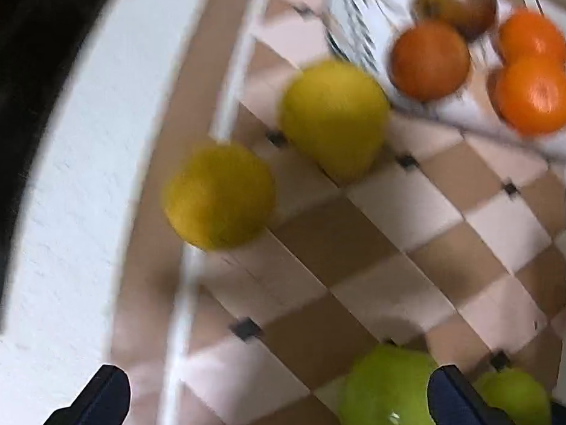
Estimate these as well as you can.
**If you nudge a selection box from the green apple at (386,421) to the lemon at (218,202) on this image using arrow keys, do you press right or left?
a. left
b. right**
a

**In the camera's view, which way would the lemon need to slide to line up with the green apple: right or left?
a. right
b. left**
a

